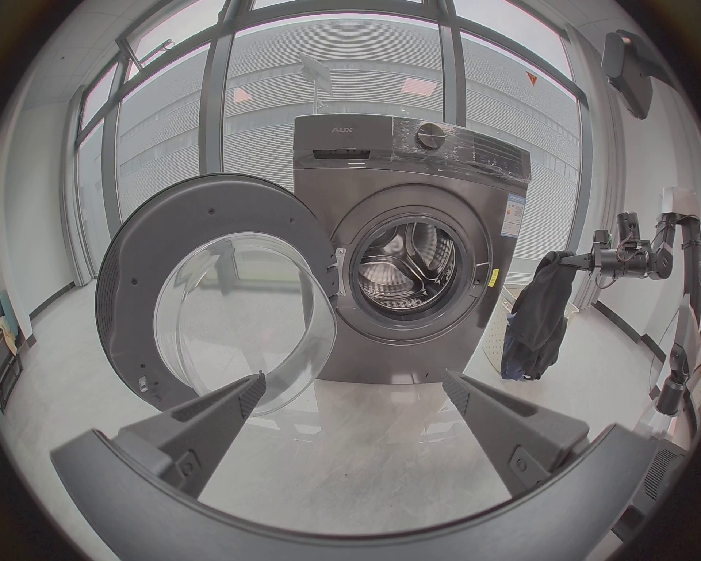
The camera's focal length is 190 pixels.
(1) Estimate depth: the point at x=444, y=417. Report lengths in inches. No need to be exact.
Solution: 21in
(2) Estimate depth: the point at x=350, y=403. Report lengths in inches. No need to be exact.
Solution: 24in
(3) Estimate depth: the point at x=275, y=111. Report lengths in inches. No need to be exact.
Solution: 34in
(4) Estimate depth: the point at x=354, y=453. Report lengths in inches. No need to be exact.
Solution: 18in
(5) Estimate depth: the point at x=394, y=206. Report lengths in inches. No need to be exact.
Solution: 16in
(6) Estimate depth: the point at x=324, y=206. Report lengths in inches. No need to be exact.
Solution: 16in
